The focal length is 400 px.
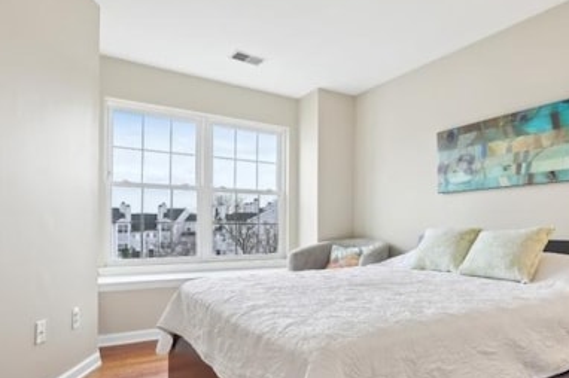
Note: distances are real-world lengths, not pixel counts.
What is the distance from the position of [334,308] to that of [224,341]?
487 mm

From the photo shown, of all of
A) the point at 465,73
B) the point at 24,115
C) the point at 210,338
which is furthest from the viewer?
the point at 465,73

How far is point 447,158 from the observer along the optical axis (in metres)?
3.46

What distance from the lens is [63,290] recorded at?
2647 mm

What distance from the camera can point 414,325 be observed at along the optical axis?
1301 mm

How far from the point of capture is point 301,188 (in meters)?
4.81

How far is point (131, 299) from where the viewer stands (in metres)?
3.60

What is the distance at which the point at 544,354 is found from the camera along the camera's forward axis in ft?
5.01

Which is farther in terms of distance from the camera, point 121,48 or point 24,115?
point 121,48

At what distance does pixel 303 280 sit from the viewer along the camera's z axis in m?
2.33

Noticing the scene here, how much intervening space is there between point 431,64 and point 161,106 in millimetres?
2635

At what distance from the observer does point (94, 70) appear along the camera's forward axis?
3146 millimetres

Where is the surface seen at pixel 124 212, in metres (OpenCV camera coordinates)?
(-1.51, 0.24, 4.03)

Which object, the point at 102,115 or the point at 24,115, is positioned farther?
the point at 102,115

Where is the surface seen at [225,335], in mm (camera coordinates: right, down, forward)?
(-239, 618, 1663)

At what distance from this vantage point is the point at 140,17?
10.7ft

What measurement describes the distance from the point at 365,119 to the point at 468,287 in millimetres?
2935

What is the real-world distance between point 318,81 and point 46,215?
2865mm

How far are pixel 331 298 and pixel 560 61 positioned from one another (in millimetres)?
2385

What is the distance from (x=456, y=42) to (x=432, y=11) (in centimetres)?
57

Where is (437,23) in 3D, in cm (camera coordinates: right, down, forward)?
(118, -125, 311)

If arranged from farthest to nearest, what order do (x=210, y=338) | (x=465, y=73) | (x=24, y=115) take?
(x=465, y=73)
(x=24, y=115)
(x=210, y=338)

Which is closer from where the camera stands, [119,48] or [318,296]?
[318,296]
